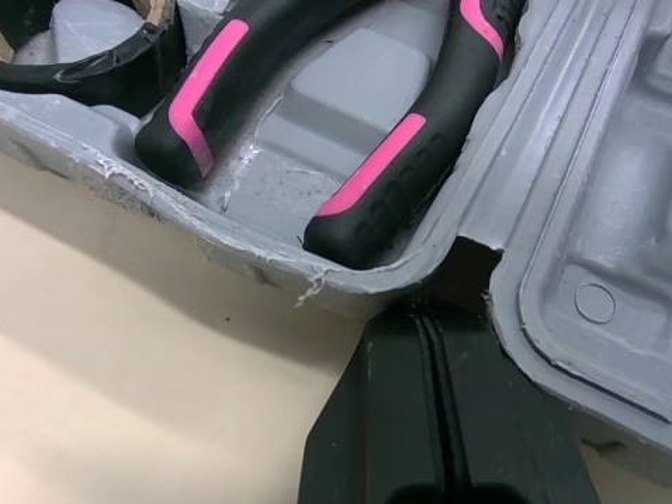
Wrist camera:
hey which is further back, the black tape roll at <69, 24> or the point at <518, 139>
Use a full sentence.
Comparing the black tape roll at <69, 24> with the point at <518, 139>, the object at greater depth is the black tape roll at <69, 24>.
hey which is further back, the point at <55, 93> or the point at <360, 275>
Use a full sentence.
Comparing the point at <55, 93> with the point at <360, 275>, the object at greater depth is the point at <55, 93>.
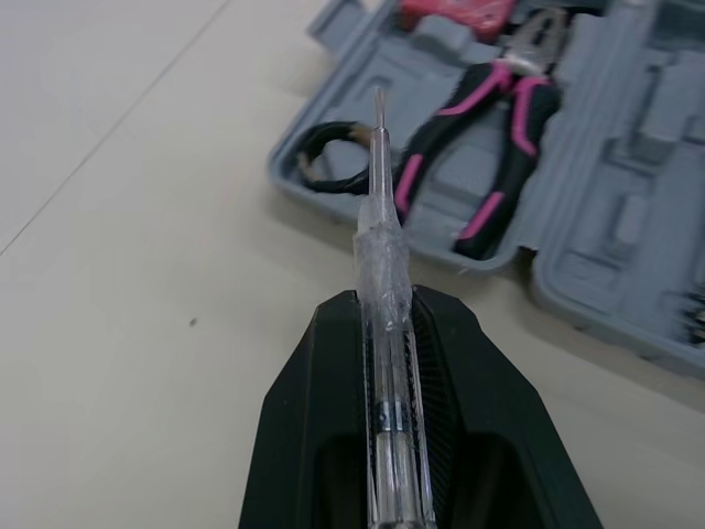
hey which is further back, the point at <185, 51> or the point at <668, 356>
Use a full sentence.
Comparing the point at <185, 51> with the point at <668, 356>, the object at greater depth is the point at <185, 51>.
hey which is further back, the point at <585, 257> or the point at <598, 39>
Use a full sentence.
Comparing the point at <585, 257> with the point at <598, 39>, the object at greater depth is the point at <598, 39>.
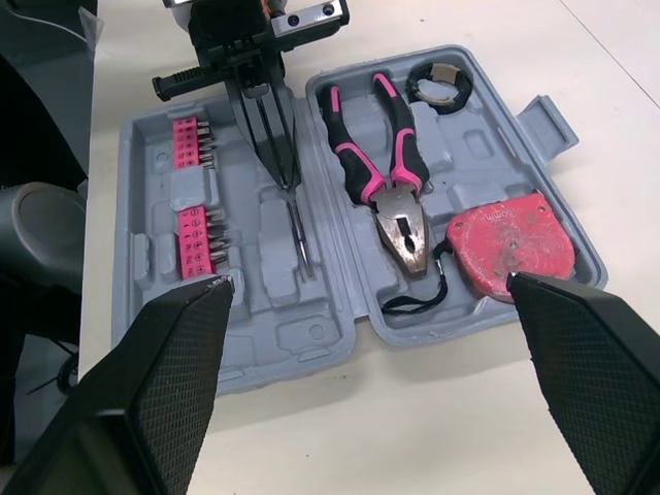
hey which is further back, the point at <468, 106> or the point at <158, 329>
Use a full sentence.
Comparing the point at <468, 106> with the point at <158, 329>, the object at greater depth is the point at <468, 106>.
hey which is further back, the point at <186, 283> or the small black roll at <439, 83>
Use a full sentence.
Comparing the point at <186, 283> with the small black roll at <439, 83>, the object at greater depth is the small black roll at <439, 83>.
